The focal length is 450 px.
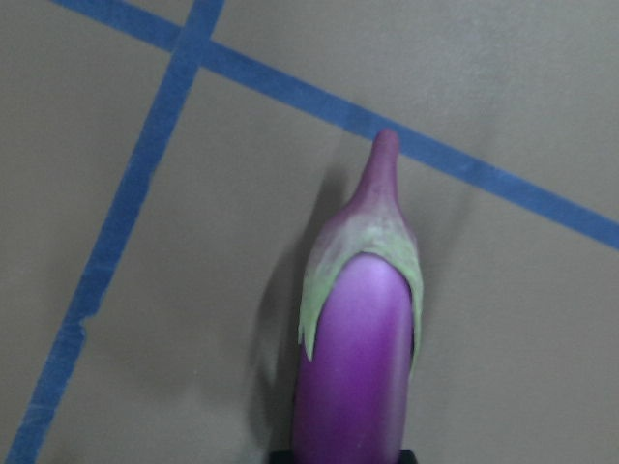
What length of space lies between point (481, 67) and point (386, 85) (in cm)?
3.8

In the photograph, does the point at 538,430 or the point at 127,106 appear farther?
the point at 538,430

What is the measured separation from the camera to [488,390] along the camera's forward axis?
178mm

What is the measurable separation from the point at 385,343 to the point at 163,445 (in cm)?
9.7

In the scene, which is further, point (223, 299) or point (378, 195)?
point (223, 299)

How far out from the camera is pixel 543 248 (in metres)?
0.177

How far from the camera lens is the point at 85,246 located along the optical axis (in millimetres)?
159

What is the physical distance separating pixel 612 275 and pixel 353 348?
12.4cm

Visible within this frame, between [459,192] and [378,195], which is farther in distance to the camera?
[459,192]

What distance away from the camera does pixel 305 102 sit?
16.4cm

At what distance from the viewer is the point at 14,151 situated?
0.508 feet

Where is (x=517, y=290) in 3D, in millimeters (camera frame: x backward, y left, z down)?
(-177, -82, 22)

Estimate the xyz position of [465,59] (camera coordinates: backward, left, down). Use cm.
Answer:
(-17.0, -5.9, -6.6)

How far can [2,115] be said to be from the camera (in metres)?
0.154

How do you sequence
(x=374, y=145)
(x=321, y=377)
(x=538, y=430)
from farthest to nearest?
1. (x=538, y=430)
2. (x=374, y=145)
3. (x=321, y=377)

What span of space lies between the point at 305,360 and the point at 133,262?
73 mm

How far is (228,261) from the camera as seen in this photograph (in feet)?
0.540

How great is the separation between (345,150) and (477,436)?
125mm

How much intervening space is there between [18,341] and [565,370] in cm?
20.9

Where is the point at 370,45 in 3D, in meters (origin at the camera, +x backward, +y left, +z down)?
(-0.166, -0.023, -0.069)

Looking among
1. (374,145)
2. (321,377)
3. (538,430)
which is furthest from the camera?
(538,430)

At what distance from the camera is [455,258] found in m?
0.174

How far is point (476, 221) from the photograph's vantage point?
174mm
